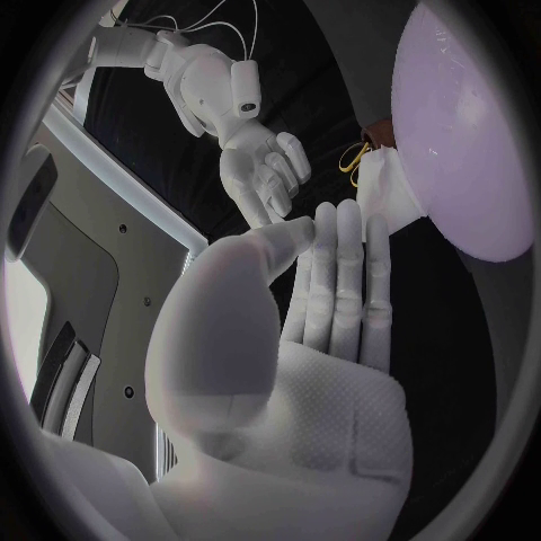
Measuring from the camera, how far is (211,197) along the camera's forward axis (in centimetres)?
130.6

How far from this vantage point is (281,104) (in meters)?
0.742

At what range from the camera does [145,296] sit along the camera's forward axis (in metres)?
1.060

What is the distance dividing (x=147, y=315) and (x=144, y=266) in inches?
13.64

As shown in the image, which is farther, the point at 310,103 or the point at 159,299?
the point at 159,299

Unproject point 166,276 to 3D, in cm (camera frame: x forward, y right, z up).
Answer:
(125.6, -100.3, -4.6)

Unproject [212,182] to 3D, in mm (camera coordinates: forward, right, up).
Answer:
(1178, -509, 612)

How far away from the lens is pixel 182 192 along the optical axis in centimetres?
126.3

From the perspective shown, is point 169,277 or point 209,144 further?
point 169,277

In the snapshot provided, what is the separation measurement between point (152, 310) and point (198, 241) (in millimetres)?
792

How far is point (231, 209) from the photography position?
55.07 inches

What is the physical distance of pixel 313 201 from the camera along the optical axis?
83.9cm

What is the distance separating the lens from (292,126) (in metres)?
0.845

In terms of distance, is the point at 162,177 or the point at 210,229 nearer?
the point at 162,177

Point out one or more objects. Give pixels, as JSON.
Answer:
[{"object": "mask", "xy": [389, 189]}, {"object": "balloon", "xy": [462, 125]}]

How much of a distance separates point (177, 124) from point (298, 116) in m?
0.857

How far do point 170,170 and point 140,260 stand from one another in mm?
698

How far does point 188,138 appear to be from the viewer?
0.881 metres
